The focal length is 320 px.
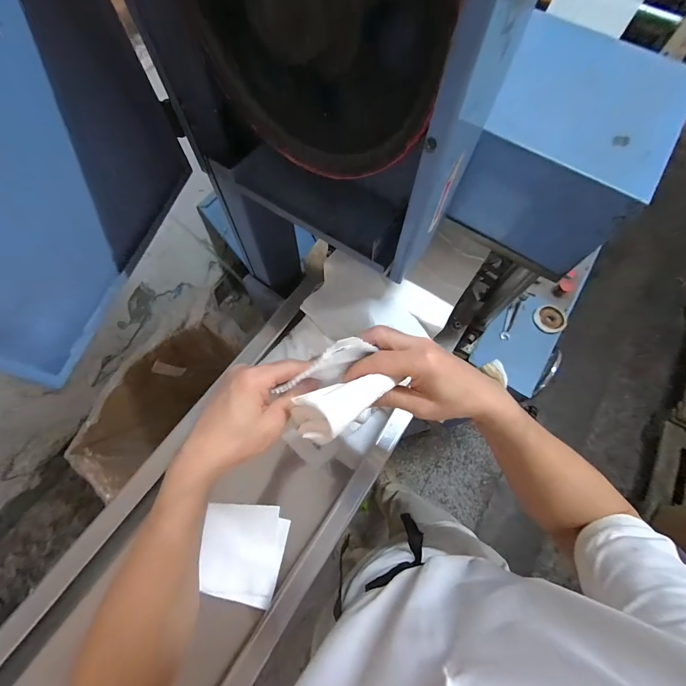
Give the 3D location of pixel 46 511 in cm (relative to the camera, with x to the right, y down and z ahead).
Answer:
(-126.5, 72.0, 135.3)

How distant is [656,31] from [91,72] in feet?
4.830

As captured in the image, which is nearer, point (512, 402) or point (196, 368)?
point (512, 402)

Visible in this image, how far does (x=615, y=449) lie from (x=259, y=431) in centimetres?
196.9

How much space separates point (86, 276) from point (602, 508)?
0.723m

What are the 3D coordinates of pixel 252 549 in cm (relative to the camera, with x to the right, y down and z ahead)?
(-13.9, 31.7, 48.7)

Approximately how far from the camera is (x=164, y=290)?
54.38 inches

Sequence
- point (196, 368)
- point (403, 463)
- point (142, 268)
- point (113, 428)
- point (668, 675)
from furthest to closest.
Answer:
point (403, 463) → point (142, 268) → point (196, 368) → point (113, 428) → point (668, 675)

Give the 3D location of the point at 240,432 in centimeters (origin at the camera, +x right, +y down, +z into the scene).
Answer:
(-8.7, 7.6, 27.0)

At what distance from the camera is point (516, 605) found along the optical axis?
0.997ft

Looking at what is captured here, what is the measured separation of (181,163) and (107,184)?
133mm

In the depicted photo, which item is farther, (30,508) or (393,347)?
(30,508)

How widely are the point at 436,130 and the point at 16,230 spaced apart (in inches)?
19.65

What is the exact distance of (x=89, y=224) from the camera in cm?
47.4

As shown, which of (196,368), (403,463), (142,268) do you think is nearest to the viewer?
(196,368)

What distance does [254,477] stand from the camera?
0.750 metres

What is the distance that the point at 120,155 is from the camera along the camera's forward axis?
0.422 metres

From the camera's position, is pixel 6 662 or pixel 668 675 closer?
pixel 668 675

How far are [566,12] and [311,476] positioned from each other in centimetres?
157.5

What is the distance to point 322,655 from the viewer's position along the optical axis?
0.327 m

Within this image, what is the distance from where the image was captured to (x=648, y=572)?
26.7 centimetres

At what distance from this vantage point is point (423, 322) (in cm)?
52.5

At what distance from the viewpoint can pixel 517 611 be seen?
297 mm
